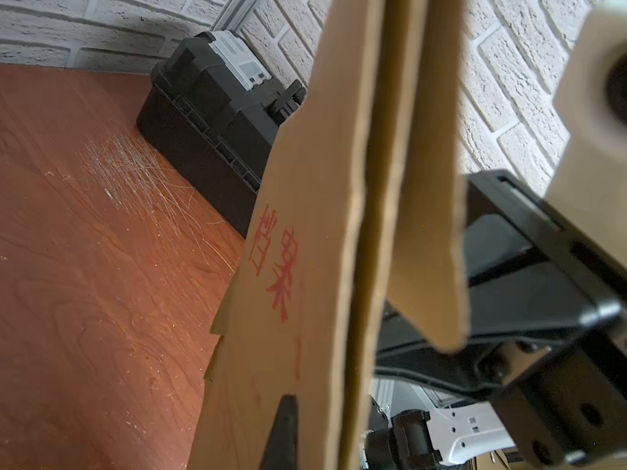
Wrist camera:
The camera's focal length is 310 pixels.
Distance from camera to the point at <512, 26> minus distance to the point at <130, 305>: what is it? No need to be exact. 15 cm.
Distance of the point at <609, 260> from the lens? No need to be exact. 11 cm.
Find the distance between the point at <274, 50> and the camera. No need to be exact. 66 cm.
